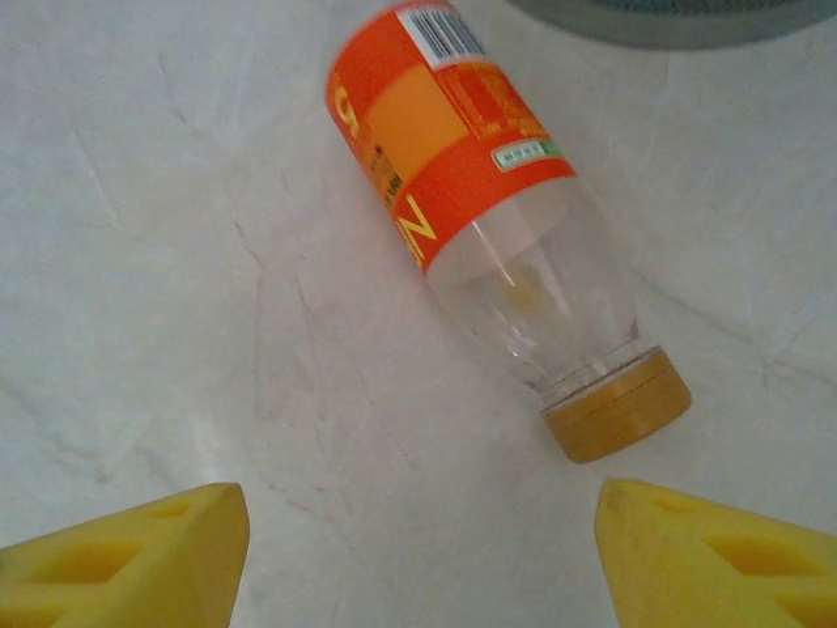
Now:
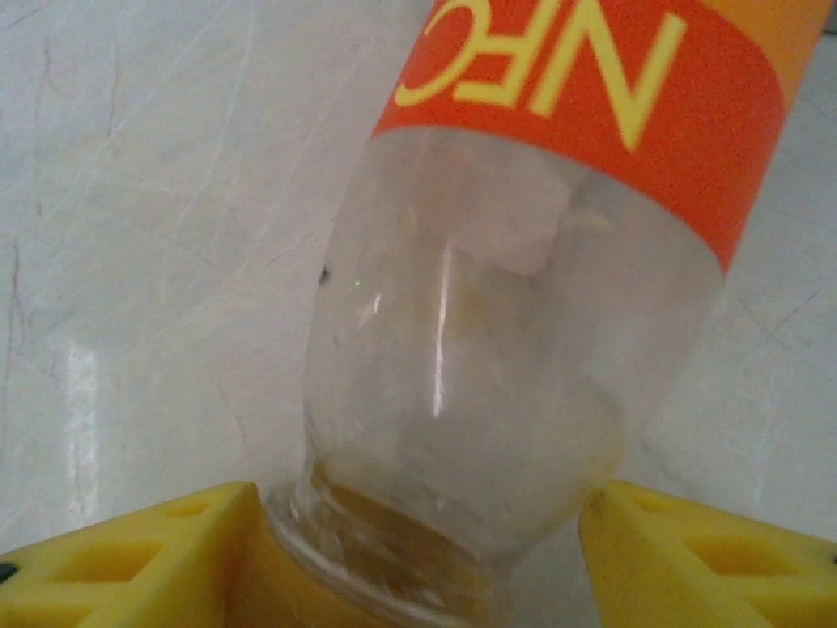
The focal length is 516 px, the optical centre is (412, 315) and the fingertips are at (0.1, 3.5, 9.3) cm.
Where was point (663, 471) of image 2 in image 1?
[686, 309]
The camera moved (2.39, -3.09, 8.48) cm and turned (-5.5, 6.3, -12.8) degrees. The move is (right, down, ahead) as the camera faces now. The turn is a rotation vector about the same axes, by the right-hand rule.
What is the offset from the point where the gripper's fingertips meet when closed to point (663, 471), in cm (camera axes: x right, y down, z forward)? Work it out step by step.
Match in image 1: (686, 309)
Lens distortion: small
Without the rotation = (686, 309) rotated by (5.5, -6.3, 12.8) degrees = (618, 313)
Shift in y = 313 - 471 = -158 px
Pixels from centre = 313 - 315 = -2 px
Depth = (focal length * move down - pixels from centre * move ahead) / shift = (516 * (-3.09) - (-2) * 8.48) / (-158) = (-1594.44 - (-16.96)) / (-158) = -1577.48 / (-158) = 10.0 cm
Right of the camera = (x - centre x) * depth / focal length = (663 - 412) * 10.0 / 516 = 4.9 cm
Down from the camera = (y - centre y) * depth / focal length = (471 - 315) * 10.0 / 516 = 3.0 cm
Offset = (right, down, depth) - fingertips = (4.9, 3.0, 10.0) - (0.1, 3.5, 9.3) = (4.8, -0.5, 0.7) cm
Between the fingers? maybe
